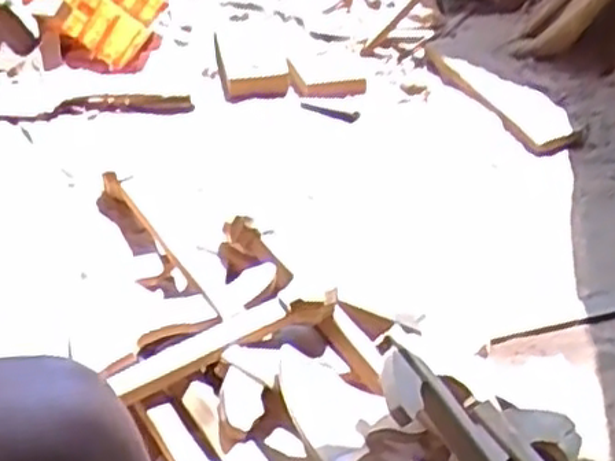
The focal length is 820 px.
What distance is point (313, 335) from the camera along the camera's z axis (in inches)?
35.01

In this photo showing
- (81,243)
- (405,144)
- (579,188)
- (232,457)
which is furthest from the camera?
(405,144)

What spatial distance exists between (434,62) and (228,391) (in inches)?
29.31

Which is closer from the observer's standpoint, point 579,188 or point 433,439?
point 433,439

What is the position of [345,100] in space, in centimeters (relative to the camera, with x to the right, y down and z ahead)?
(6.0, -20.5, 129.8)

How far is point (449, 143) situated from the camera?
1310 millimetres

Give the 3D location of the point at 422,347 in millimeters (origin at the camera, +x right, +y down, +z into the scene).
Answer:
(110, 113, 790)

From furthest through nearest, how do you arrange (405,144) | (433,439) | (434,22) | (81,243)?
1. (434,22)
2. (405,144)
3. (81,243)
4. (433,439)

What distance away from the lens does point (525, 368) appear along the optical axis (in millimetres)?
924

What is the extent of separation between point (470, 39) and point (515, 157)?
254 millimetres

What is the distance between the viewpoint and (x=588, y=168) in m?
1.208

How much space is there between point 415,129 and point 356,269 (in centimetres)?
35.1

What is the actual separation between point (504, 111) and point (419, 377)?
2.162ft

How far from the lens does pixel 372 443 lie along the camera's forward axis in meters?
0.773

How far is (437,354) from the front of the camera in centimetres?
80.1

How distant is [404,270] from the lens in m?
1.514

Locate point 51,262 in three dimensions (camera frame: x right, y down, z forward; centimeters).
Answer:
(-32.7, 4.1, 104.4)

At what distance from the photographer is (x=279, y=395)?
2.623ft

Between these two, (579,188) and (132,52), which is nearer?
(579,188)

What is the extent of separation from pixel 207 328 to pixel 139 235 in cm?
27.7

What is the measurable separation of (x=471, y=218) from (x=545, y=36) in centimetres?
32.6

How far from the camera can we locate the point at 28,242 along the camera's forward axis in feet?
3.515

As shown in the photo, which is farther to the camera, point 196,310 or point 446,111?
point 446,111
